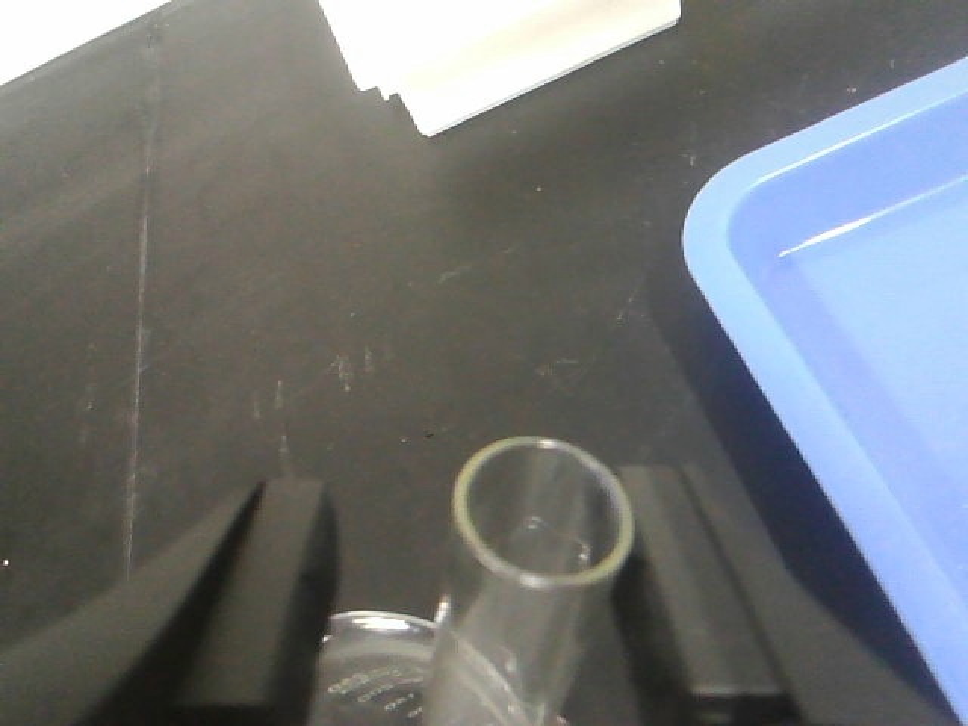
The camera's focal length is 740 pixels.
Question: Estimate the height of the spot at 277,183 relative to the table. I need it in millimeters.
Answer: 0mm

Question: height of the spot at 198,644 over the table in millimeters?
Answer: 151mm

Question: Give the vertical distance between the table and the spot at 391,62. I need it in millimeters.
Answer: 63mm

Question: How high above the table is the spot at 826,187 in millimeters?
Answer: 21mm

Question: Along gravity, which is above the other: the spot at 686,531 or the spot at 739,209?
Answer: the spot at 686,531

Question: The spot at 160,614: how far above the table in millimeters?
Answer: 157mm

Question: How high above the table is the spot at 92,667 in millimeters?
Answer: 165mm

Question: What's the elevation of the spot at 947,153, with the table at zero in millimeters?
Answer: 16mm

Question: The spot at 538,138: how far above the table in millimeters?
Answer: 0mm

